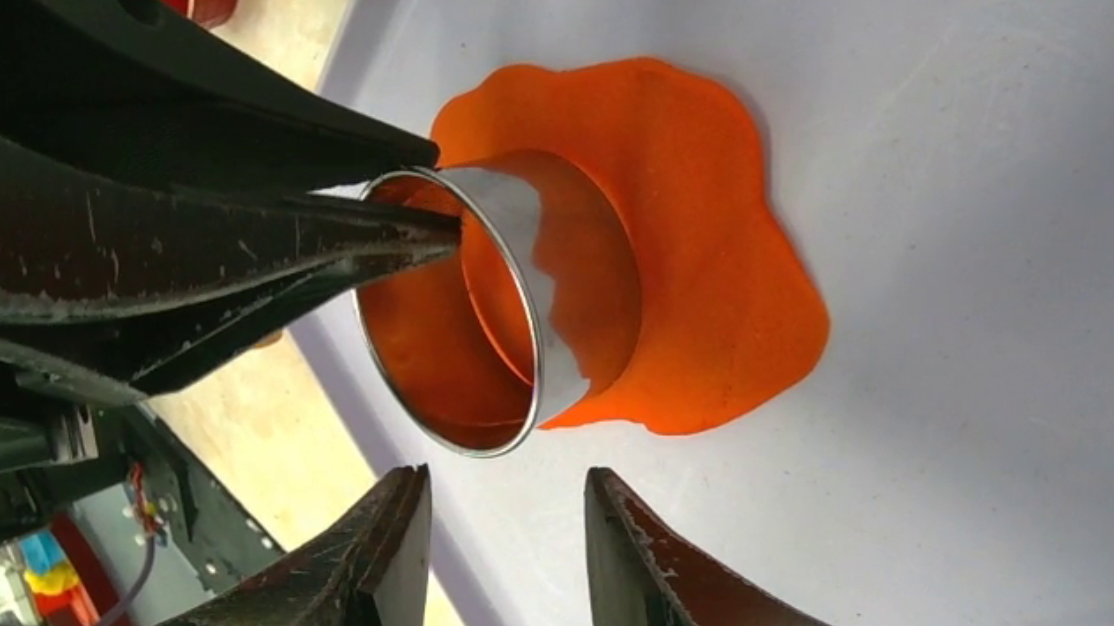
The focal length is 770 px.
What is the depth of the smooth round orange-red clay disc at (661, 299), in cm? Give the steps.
Physical size ~ 8.8 cm
Edge pixels: (569, 71), (713, 428)
Size in the image = sqrt((713 - 569)**2 + (428 - 71)**2) = 385 px
Distance = focal length * physical size / size in the image = 770 * 8.8 / 385 = 17.6 cm
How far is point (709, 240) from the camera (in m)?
0.162
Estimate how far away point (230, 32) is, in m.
0.280
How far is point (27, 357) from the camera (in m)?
0.109
